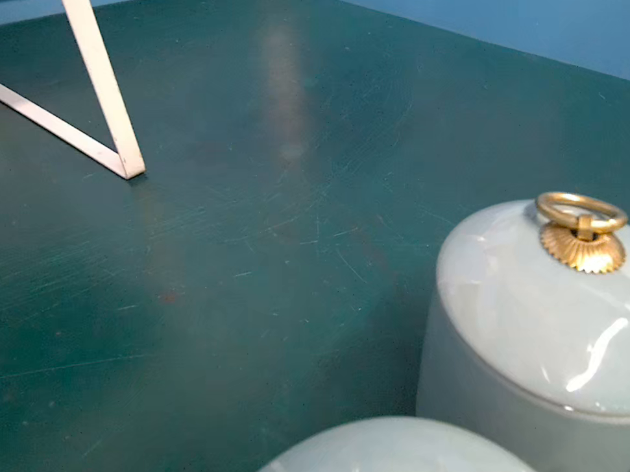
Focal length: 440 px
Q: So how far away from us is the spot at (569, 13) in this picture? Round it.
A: 48 cm
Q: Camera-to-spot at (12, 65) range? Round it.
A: 41 cm
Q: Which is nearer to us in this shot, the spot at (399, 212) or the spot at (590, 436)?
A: the spot at (590, 436)
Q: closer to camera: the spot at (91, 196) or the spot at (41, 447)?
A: the spot at (41, 447)
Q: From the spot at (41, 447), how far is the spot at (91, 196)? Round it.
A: 14 cm
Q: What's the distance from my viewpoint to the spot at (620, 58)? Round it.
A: 46 cm
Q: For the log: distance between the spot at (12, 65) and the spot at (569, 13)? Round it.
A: 56 cm
